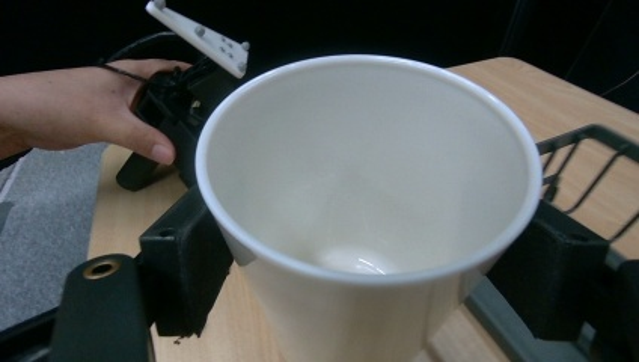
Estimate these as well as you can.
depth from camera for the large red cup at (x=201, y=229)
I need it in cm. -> I'd need a view that shows the large red cup, and this one doesn't.
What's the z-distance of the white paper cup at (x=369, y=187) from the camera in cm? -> That's 12.5 cm.
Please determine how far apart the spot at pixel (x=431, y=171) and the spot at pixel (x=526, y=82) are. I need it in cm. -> It comes to 46.2 cm.
